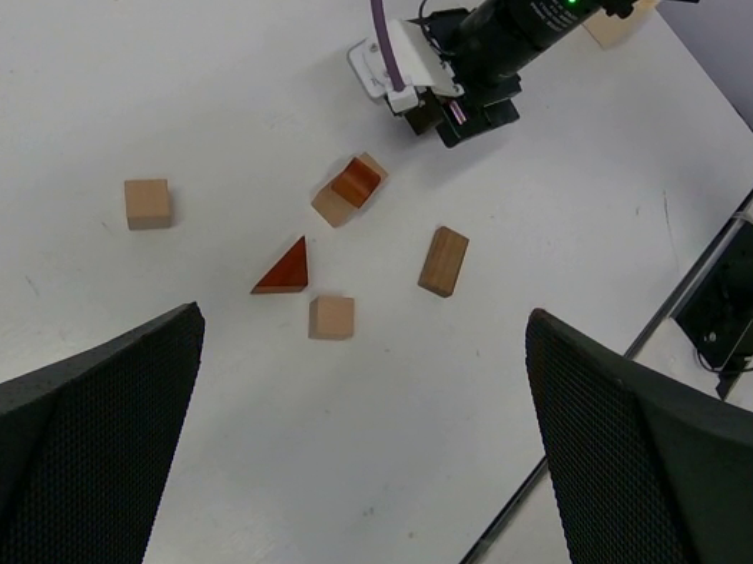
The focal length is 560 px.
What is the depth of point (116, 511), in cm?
10.3
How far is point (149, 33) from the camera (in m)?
0.481
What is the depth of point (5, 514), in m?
0.074
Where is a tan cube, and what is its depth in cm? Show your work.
Pixel: (148, 202)
Opposite edges: (146, 179), (150, 228)
Apparent size = √((150 − 146)² + (228 − 179)²) = 49 px
Physical size ≈ 3.6 cm
Distance = focal length × physical size ÷ apparent size = 560 × 3.6 ÷ 49 = 41.1 cm
